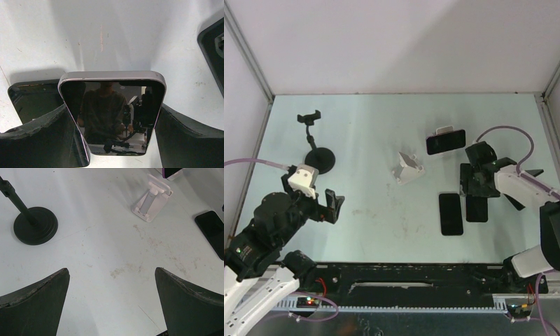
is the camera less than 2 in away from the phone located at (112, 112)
No
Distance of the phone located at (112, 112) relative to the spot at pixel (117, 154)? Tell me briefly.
About 3 in apart.
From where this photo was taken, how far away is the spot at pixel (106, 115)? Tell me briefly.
Around 5 in.
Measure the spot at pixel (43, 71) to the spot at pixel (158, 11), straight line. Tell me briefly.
Roughly 5 in.
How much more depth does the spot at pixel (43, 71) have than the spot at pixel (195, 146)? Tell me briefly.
4 in, approximately.
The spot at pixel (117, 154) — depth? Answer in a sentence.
The spot at pixel (117, 154) sits about 7 in away.
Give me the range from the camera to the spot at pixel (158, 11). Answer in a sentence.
It's about 6 in away.
